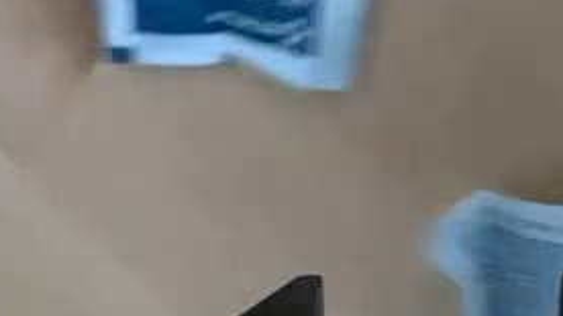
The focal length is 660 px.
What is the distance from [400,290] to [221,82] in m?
0.06

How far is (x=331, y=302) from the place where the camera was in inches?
5.54

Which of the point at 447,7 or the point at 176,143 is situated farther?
the point at 176,143

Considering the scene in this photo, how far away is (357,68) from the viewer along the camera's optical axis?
11.8cm

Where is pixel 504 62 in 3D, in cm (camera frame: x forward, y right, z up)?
(10.8, 3.8, 1.6)

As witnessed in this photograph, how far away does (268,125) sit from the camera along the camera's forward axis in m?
0.13

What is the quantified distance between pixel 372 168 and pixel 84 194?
0.221 feet

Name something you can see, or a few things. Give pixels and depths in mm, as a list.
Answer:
- small packet (537, 282): 115 mm

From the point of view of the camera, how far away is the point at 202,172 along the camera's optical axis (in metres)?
0.14

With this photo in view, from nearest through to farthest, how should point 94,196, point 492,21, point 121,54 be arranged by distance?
1. point 492,21
2. point 121,54
3. point 94,196

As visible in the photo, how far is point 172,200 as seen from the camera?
14.5cm

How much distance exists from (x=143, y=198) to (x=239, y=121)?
0.103 ft

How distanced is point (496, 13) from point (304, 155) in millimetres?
45

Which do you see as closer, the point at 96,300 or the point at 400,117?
the point at 400,117

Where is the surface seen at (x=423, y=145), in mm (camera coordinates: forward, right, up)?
(119, 26, 2)

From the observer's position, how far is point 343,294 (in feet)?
0.46

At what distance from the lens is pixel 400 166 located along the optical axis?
4.82 inches

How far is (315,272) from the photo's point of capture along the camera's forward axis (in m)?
0.14
